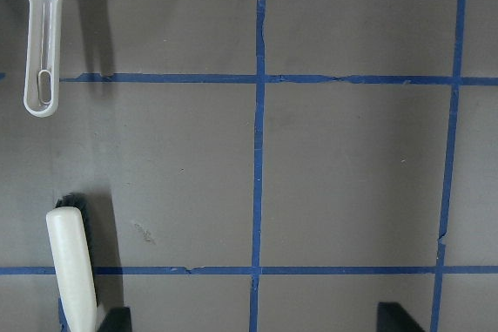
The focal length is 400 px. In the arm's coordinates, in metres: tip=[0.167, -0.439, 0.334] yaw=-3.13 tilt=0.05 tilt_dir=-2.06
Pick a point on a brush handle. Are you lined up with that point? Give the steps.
Brush handle: at (65, 226)
Where the gripper would land: (225, 195)
Gap right in the picture ≈ -0.180 m
Gap up in the picture ≈ -0.023 m
Picture right, in the arm's axes = (cos(yaw), sin(yaw)) = (cos(-3.13), sin(-3.13)) = (-1.000, -0.012)
Picture up, in the arm's axes = (-sin(yaw), cos(yaw)) = (0.012, -1.000)
Move = gap right * picture right + gap up * picture up = -0.180 * (-1.000, -0.012) + (-0.023) * (0.012, -1.000) = (0.180, 0.025) m
New position = tip + move = (0.167, -0.439) + (0.180, 0.025) = (0.347, -0.414) m
Length of the move = sqrt(0.180^2 + 0.025^2) = 0.182 m
Lined up (within 0.02 m)? 0.182 >= 0.02, so no
